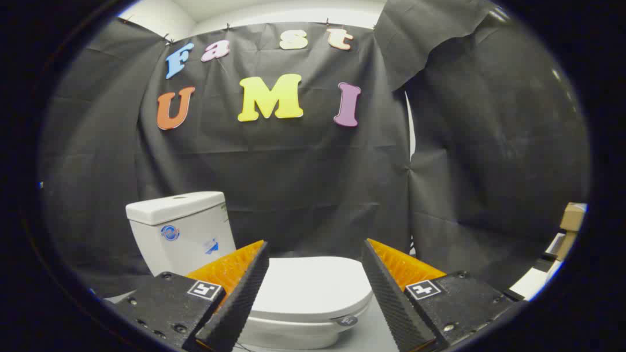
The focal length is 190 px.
Seen from the camera, point (285, 252) lies at a depth of 43.9 inches.
From the lens, point (348, 245) is about 42.9 inches away.
The z-distance from the camera to point (276, 147) is 41.5 inches.
From the lens, point (380, 171) is about 42.7 inches away.
The distance of point (276, 147) from point (380, 171) is about 25.3 inches.
The camera sees point (171, 120) at a depth of 36.2 inches.
The range from the camera to point (290, 243) is 43.9 inches.
From the look of it, point (272, 235) is 43.5 inches from the camera.
